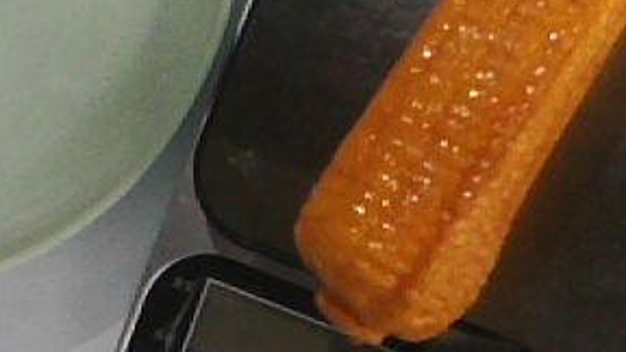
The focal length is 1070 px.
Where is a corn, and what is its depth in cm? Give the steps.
Position in the image: (403, 224)
Endpoints: (429, 17), (579, 100)
Span in pixels = sqrt((579 - 429)**2 + (100 - 17)**2) = 171 px
Actual span ~ 3.6 cm
Distance from the camera = focal length * actual span / span in pixels = 1070 * 3.6 / 171 = 22.5 cm
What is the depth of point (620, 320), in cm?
24.3
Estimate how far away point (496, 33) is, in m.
0.224
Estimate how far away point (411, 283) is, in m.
0.219
